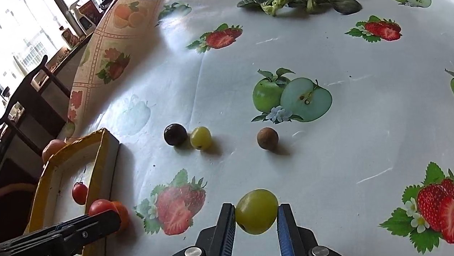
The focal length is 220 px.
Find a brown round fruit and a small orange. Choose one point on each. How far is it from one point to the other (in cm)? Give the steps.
Brown round fruit: at (267, 138), depth ≈ 21.0 cm
Small orange: at (123, 213), depth ≈ 20.9 cm
Offset across the image ≈ 17.7 cm
Depth offset = 21.0 - 20.9 = 0.1 cm
Total distance = √(offset across the image² + depth offset²) = √(17.7² + 0.1²) = 17.7 cm
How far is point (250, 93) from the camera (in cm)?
26.3
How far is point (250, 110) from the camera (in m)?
0.252
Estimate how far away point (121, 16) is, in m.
0.383
